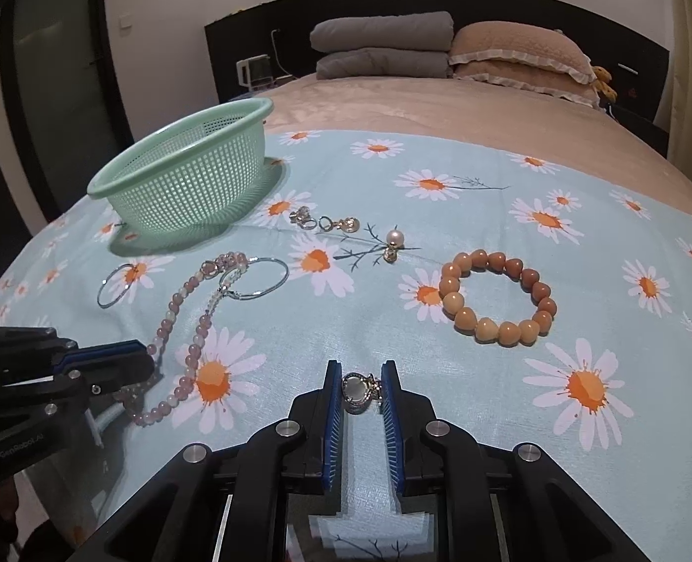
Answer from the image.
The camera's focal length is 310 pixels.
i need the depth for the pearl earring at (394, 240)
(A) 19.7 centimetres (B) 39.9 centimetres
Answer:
(A) 19.7 centimetres
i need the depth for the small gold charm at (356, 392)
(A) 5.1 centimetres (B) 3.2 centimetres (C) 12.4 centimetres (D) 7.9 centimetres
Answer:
(C) 12.4 centimetres
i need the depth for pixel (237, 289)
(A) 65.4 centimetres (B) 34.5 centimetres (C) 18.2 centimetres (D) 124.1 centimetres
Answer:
(C) 18.2 centimetres
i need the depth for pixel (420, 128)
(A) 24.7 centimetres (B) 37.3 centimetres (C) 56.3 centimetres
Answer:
(B) 37.3 centimetres
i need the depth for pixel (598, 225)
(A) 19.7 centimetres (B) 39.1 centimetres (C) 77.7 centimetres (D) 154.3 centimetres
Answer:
(A) 19.7 centimetres
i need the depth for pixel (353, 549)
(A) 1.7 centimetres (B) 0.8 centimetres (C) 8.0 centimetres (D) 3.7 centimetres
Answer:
(C) 8.0 centimetres
